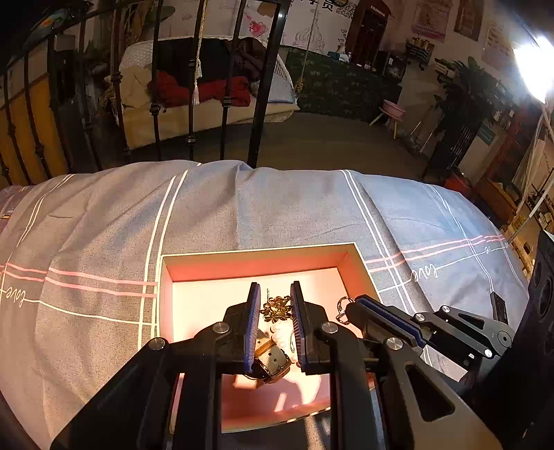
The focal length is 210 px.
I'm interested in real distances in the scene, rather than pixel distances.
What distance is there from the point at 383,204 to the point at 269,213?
213 mm

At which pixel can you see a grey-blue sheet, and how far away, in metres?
[242,214], 0.266 metres

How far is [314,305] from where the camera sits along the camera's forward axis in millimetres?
97

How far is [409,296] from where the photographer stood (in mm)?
240

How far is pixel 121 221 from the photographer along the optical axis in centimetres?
20.3

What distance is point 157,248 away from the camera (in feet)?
0.70

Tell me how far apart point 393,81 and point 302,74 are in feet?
4.71

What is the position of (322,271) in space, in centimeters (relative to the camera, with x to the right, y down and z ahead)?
(5.4, 4.5, 24.5)

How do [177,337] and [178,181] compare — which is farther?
[178,181]

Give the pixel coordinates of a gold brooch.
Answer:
(277, 307)

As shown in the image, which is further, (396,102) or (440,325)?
(396,102)

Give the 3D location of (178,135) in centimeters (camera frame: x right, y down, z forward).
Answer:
(-50.1, -50.0, 92.8)

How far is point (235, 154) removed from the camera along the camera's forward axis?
125.7 centimetres

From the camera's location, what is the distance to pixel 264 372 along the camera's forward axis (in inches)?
5.61

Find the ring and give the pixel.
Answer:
[342,305]

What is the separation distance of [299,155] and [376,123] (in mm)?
1805

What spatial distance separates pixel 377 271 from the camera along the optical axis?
0.844 feet

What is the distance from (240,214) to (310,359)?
21.9cm

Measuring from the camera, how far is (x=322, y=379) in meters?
0.17

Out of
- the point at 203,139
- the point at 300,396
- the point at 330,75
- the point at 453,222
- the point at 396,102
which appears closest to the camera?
the point at 300,396

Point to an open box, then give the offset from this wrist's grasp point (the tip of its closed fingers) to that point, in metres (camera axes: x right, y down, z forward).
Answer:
(256, 258), offset (-0.019, -0.012, 0.067)
